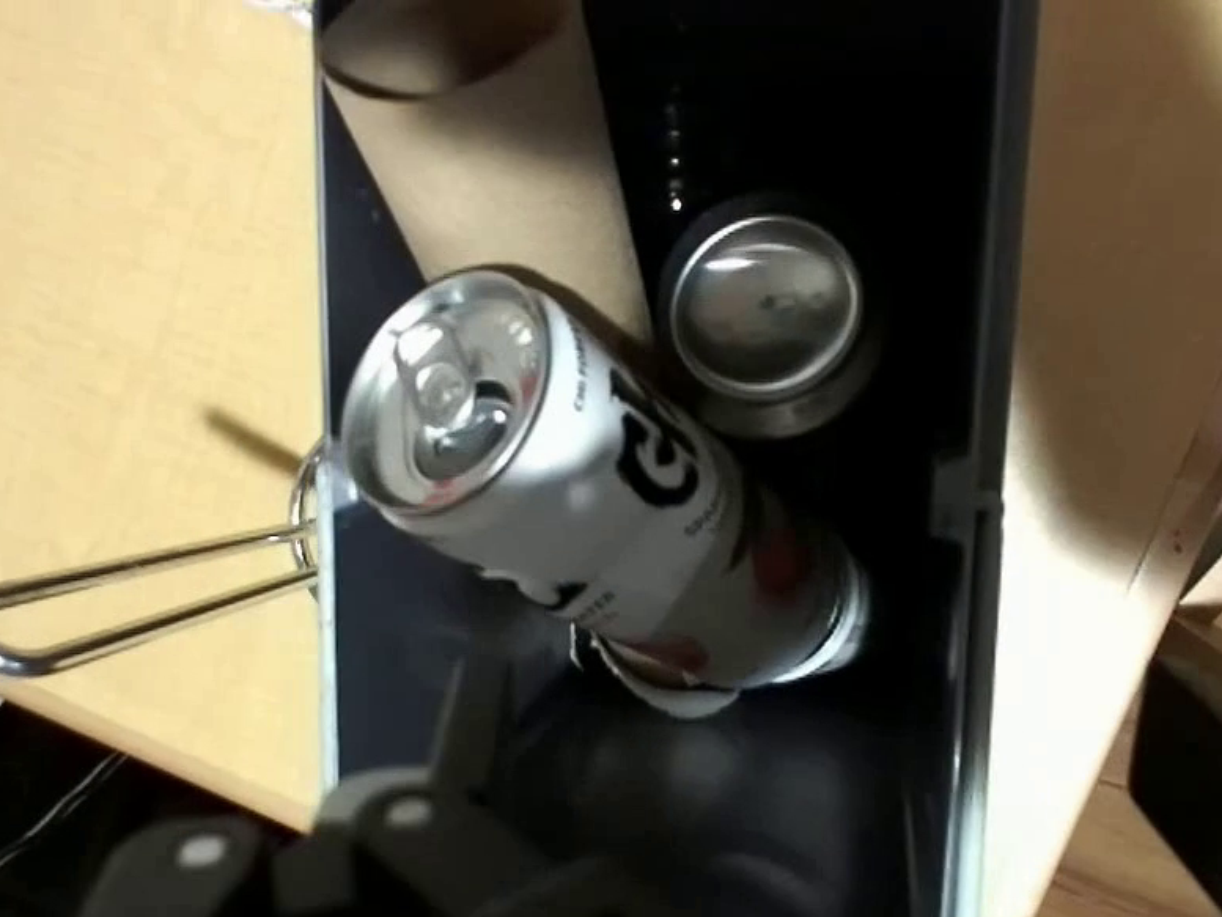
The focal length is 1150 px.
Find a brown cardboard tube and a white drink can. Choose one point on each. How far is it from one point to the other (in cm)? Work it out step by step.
Brown cardboard tube: at (533, 173), depth ≈ 23.6 cm
White drink can: at (612, 488), depth ≈ 24.7 cm
Gap in the image plane ≈ 6.6 cm
Depth gap = 24.7 - 23.6 = 1.1 cm
Total distance = sqrt(gap in the image plane^2 + depth gap^2) = sqrt(6.6^2 + 1.1^2) = 6.7 cm
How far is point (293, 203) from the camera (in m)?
0.631
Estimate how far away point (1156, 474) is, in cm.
54.5
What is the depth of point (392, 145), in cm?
22.6
